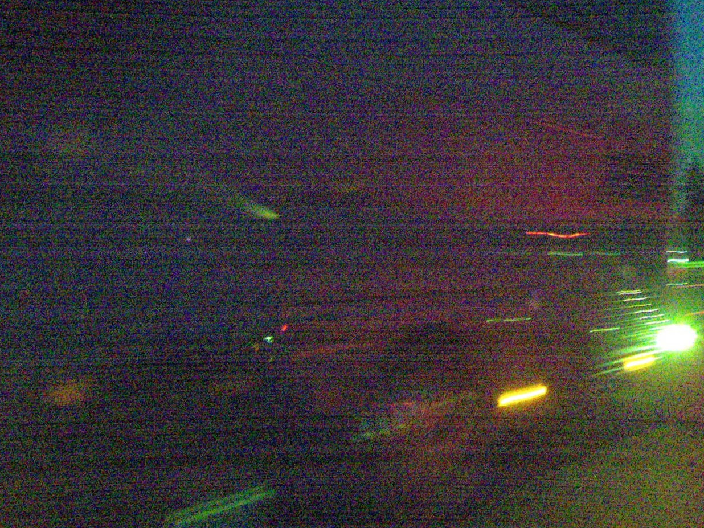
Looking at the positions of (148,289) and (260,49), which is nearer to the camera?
(148,289)

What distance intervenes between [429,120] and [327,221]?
2.55ft

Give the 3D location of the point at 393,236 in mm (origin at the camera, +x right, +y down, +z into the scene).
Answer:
(208, -130, 2750)

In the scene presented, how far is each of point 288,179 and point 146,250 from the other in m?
0.62

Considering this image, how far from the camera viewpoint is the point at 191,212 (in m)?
2.21

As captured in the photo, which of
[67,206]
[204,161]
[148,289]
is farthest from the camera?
[204,161]

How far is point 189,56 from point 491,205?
72.3 inches

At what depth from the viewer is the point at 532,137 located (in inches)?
134

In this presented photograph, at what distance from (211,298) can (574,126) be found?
267cm

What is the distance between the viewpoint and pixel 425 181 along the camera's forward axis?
9.45 feet

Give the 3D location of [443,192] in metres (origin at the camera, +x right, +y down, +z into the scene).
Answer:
(0.50, -0.37, 3.00)

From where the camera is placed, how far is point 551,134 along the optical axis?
11.6 feet

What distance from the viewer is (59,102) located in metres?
1.84

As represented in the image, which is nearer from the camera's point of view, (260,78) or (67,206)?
(67,206)

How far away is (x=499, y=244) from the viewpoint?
127 inches

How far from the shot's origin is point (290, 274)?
241 cm

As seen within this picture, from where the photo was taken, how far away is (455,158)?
3030 mm

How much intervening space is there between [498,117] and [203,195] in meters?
1.85

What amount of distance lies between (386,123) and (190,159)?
1019 mm

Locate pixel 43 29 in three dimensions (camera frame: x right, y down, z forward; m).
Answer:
(-0.98, -0.72, 1.85)

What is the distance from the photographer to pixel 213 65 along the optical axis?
2130mm

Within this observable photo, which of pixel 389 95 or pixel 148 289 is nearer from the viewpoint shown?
pixel 148 289

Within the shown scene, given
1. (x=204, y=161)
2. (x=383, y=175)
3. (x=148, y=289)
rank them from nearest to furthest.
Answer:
(x=148, y=289), (x=204, y=161), (x=383, y=175)
